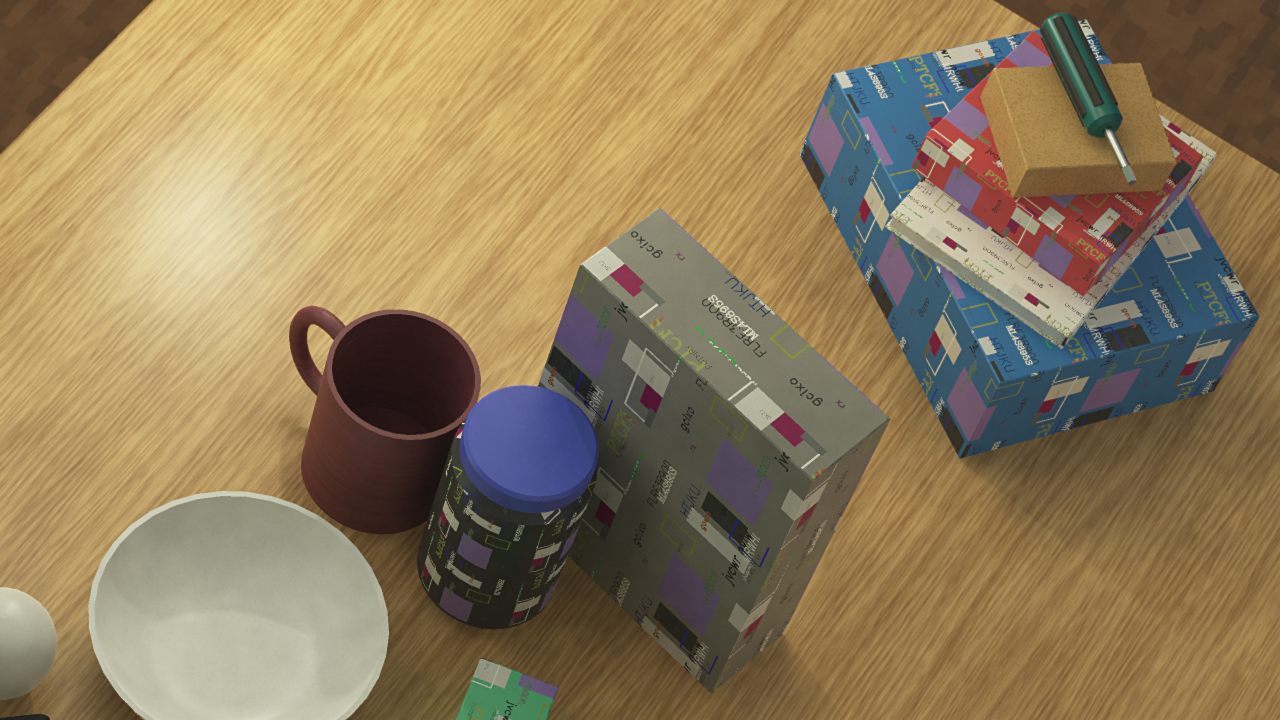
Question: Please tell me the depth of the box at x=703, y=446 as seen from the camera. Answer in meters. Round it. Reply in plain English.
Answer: I'd say 1.8 m.

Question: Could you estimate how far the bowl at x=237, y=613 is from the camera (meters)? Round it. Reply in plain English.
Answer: Its depth is about 1.9 m.

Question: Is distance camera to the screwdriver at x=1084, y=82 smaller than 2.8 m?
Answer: yes

